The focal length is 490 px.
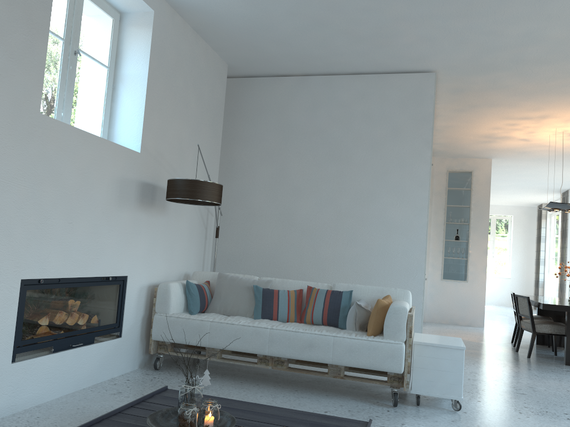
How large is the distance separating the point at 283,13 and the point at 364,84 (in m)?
1.57

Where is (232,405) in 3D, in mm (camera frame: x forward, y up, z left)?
(2818, -1059, 297)

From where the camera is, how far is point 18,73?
287 cm

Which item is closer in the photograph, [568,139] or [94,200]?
[94,200]

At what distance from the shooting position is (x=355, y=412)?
3.49 m

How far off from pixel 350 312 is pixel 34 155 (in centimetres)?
261

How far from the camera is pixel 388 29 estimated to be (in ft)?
15.0

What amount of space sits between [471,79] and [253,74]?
2.54 meters

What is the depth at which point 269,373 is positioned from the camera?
4455 mm

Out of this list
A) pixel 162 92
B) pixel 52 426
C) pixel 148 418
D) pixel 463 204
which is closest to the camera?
pixel 148 418

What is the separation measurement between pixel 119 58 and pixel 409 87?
3.08m

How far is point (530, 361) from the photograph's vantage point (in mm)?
6110

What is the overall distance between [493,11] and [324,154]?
226 cm

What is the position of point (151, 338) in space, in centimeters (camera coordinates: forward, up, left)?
(429, -103, 116)

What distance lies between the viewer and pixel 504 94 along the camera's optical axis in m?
6.03

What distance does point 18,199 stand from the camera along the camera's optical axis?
291 cm

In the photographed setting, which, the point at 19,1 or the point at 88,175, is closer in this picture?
the point at 19,1

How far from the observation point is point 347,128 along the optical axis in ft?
18.5

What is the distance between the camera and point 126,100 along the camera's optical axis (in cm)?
420

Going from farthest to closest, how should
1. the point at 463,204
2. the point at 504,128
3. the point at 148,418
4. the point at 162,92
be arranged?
the point at 463,204 > the point at 504,128 > the point at 162,92 > the point at 148,418

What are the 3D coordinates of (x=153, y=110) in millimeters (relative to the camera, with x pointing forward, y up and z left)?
(4270, 947, 1139)

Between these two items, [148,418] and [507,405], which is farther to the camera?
[507,405]

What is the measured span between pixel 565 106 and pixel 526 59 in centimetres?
173
